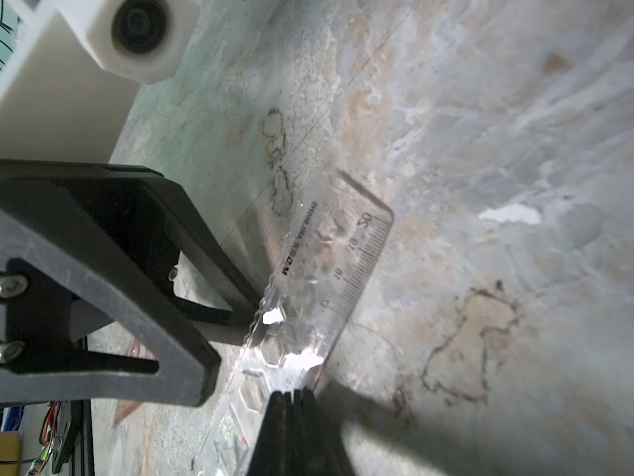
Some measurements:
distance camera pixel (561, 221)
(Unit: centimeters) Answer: 6.6cm.
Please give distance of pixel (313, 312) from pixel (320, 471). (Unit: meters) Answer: 0.043m.
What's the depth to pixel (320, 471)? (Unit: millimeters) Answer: 66mm.
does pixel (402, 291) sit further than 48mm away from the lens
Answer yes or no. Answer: Yes.
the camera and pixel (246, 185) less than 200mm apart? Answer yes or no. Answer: Yes.
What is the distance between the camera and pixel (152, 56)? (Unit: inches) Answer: 3.6in.
